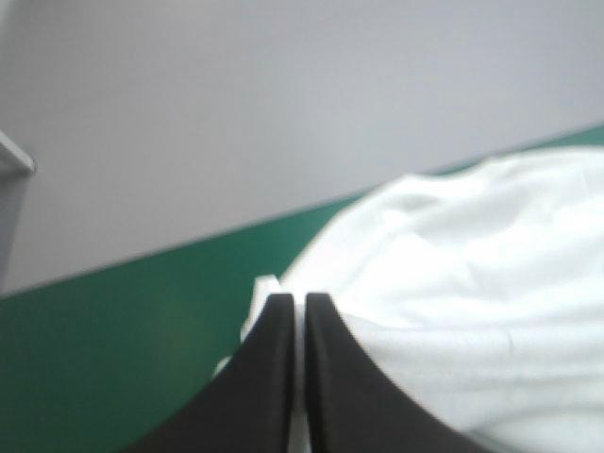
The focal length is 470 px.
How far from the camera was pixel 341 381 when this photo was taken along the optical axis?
7.9 cm

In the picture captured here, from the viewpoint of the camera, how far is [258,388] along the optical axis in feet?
0.251

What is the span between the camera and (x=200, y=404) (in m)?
0.074

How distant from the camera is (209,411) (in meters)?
0.071

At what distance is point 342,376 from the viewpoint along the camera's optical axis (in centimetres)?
8.0

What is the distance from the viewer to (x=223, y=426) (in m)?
0.065

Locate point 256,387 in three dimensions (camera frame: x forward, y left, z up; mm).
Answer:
(77, 7, -30)

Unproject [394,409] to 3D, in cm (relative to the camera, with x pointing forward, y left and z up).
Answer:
(7.1, -1.4, -3.1)

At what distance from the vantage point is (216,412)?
0.069 metres

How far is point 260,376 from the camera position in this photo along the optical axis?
0.264ft

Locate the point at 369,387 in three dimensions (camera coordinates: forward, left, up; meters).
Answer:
(0.078, -0.012, -0.031)

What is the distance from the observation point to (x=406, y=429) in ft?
0.210
